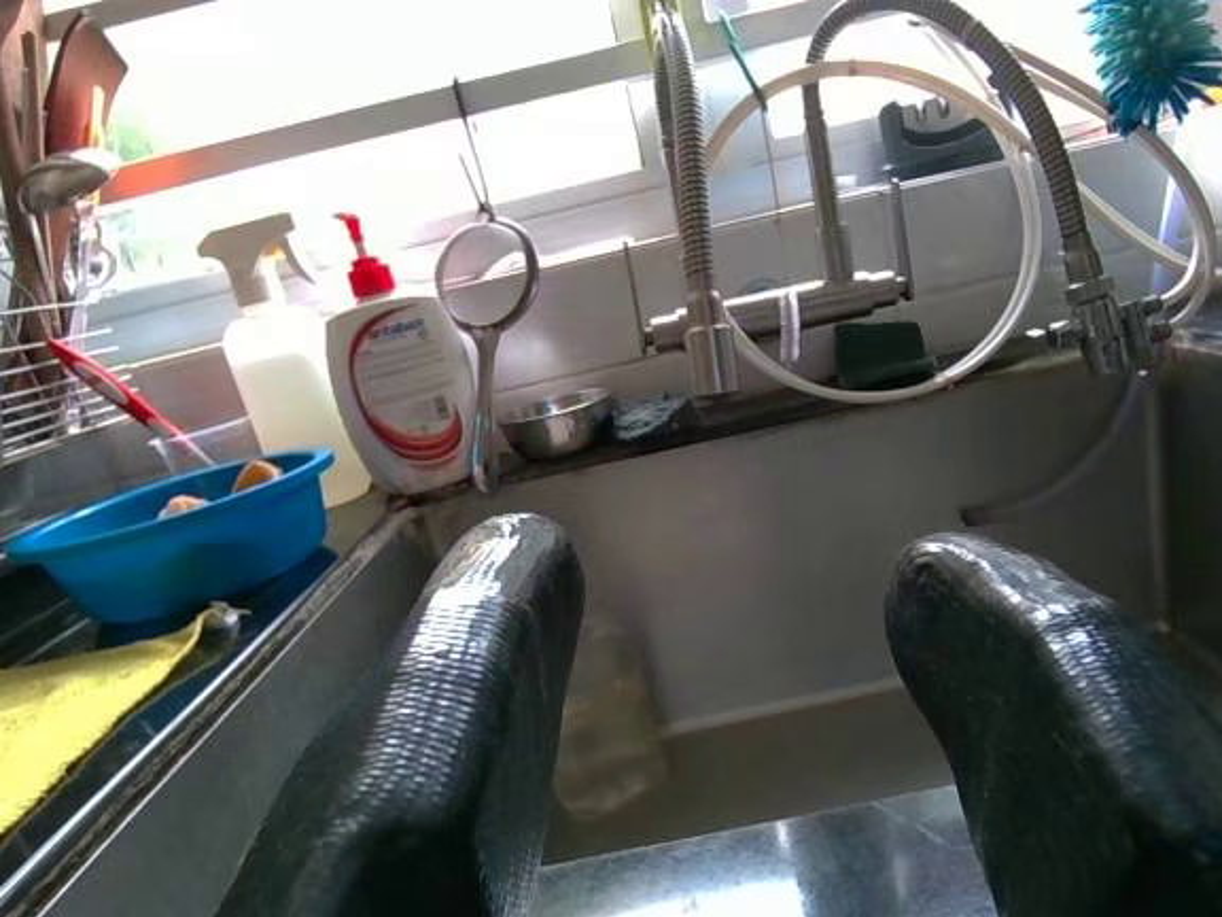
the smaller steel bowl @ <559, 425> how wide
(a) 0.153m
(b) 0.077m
b
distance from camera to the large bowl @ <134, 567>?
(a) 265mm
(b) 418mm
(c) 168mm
b
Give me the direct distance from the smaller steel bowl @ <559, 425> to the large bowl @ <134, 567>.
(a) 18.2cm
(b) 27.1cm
b
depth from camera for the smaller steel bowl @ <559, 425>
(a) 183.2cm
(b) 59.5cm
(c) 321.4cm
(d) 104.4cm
b
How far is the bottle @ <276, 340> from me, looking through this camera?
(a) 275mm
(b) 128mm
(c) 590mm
c
